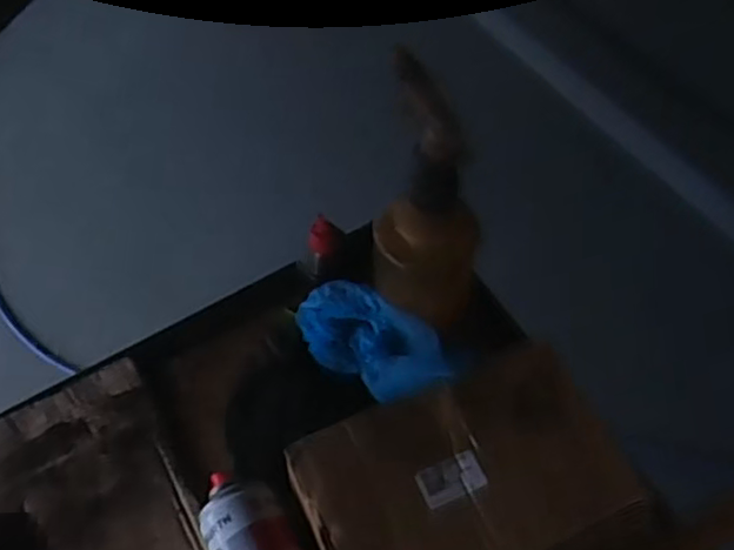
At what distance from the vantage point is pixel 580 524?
1.807ft

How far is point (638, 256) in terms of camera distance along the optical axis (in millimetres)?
1005

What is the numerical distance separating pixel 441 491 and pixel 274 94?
1.229 metres

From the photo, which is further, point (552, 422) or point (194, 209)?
point (194, 209)

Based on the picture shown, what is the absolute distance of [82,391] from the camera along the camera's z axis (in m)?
0.684

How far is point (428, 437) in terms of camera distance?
23.60 inches

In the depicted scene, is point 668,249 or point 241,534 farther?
point 668,249

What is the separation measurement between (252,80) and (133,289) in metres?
0.572

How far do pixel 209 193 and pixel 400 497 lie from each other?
4.172 feet

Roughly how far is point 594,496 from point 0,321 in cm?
153.0

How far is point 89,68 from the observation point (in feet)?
5.868

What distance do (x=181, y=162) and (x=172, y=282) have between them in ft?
0.924

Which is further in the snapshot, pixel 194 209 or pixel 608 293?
pixel 194 209

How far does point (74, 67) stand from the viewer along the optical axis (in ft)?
5.889

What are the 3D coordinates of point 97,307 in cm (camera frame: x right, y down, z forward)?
(-65.6, 7.9, 183.3)

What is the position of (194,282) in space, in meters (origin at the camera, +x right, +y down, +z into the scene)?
(-0.398, 0.018, 1.741)

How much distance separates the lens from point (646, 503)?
556mm

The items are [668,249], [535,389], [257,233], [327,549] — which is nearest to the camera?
[327,549]

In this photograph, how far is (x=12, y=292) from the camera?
1846mm

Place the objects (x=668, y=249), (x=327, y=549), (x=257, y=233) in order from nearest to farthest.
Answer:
1. (x=327, y=549)
2. (x=668, y=249)
3. (x=257, y=233)

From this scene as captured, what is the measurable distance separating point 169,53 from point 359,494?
4.640 feet

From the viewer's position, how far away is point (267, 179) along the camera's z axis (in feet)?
5.502

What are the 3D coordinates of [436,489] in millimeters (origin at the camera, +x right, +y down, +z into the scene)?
(54, 165, 578)
